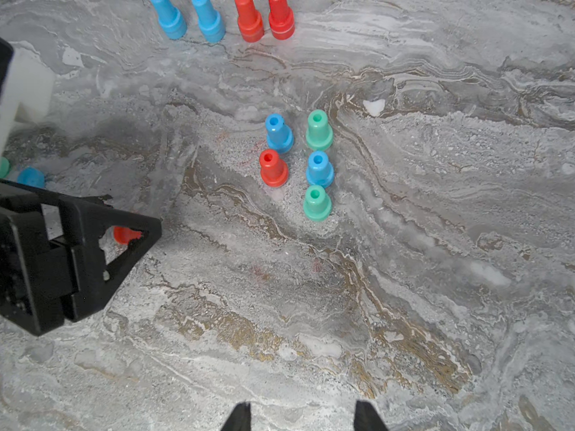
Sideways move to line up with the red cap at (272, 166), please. Close to 3.1 cm left.
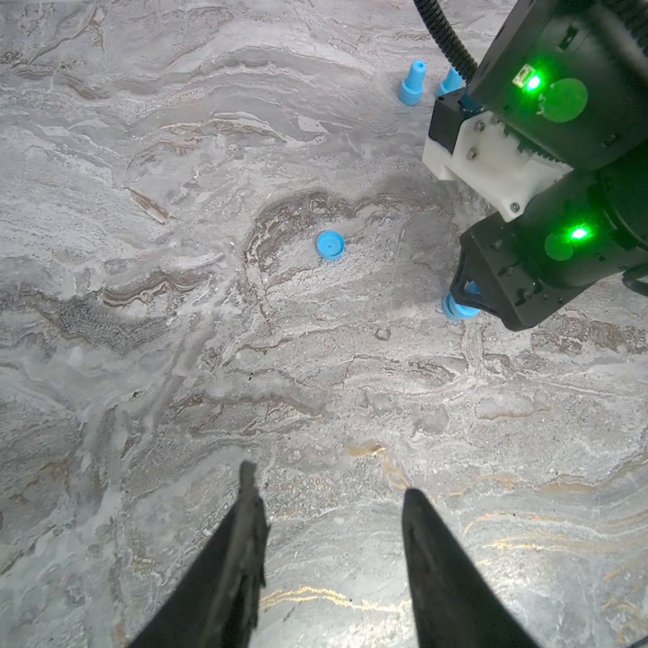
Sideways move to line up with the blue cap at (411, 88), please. Close to 9.0 cm right.
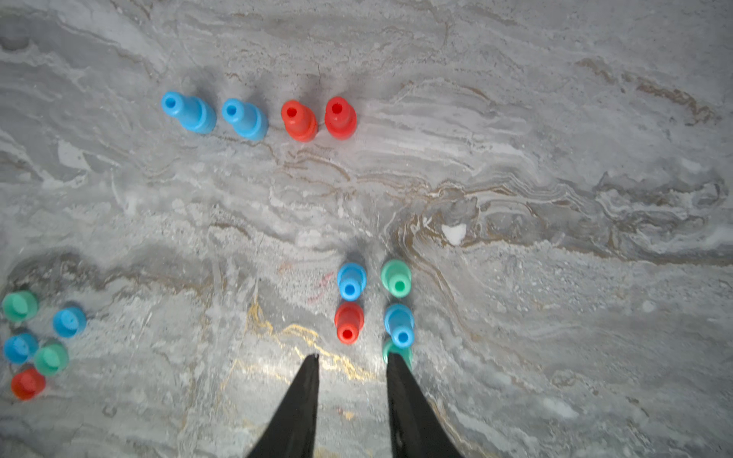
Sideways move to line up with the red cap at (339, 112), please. Close to 1.4 cm left.
